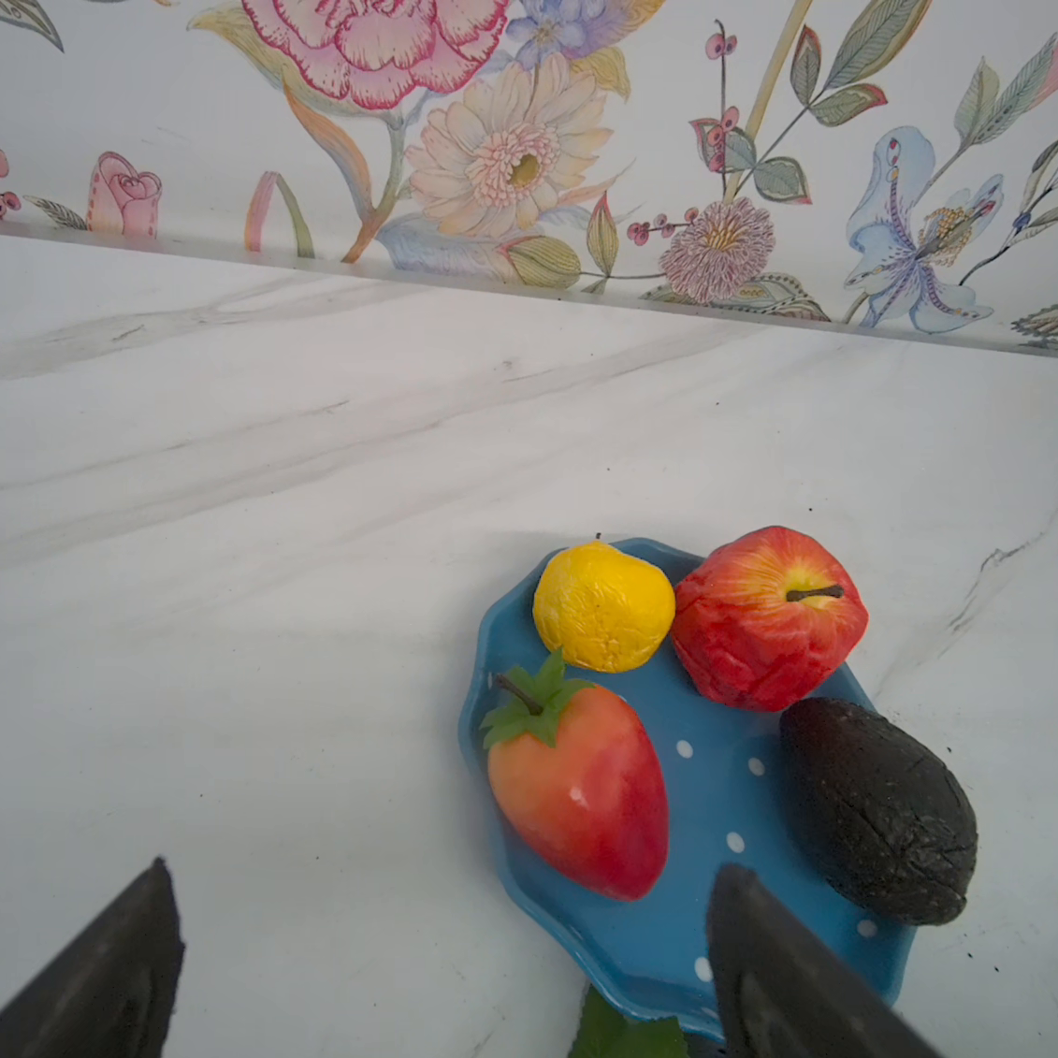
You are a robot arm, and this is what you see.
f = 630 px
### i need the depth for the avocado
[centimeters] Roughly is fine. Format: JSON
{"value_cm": 22}

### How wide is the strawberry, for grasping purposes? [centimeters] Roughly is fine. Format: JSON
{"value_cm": 6}

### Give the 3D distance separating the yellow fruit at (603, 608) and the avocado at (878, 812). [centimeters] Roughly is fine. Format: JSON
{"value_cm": 11}

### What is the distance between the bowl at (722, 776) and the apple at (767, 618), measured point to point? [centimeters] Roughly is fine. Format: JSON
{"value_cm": 7}

